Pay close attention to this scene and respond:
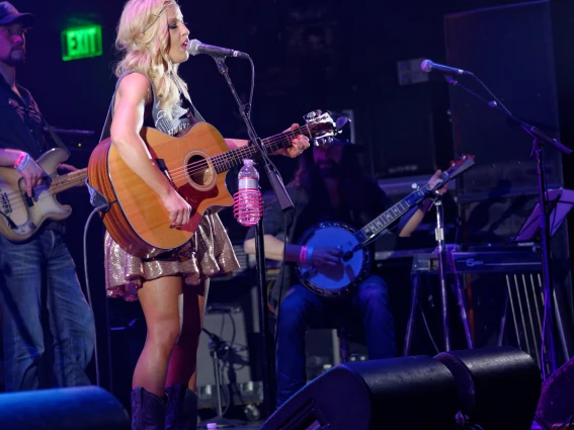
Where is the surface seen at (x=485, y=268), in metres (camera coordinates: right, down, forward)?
(1.28, 0.35, 5.57)

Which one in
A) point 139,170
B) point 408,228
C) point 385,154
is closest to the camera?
point 139,170

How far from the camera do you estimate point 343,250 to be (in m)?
5.61

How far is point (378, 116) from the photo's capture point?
25.6 feet

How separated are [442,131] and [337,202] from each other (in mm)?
2111

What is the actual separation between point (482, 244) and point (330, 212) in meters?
1.05

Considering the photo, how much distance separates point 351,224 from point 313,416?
299 centimetres

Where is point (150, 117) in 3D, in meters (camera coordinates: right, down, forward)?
(-0.56, -0.40, 3.59)

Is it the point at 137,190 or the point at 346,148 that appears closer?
the point at 137,190

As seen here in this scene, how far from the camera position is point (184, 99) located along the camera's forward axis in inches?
151

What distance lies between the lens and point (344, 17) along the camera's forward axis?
7946mm

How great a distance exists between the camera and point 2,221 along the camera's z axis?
462 centimetres

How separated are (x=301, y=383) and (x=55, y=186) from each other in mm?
1883

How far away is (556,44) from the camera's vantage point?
20.7 feet

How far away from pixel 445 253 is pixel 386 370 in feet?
9.28

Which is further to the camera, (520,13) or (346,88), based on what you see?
(346,88)

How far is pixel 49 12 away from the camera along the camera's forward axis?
7304 mm

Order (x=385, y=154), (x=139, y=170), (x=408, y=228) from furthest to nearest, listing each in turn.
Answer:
1. (x=385, y=154)
2. (x=408, y=228)
3. (x=139, y=170)

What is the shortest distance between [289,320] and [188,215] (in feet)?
7.36

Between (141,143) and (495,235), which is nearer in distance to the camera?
(141,143)

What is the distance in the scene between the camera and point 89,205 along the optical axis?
20.2 feet

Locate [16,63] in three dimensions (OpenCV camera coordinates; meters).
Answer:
(-1.51, -0.85, 4.94)

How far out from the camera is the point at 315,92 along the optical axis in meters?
7.91
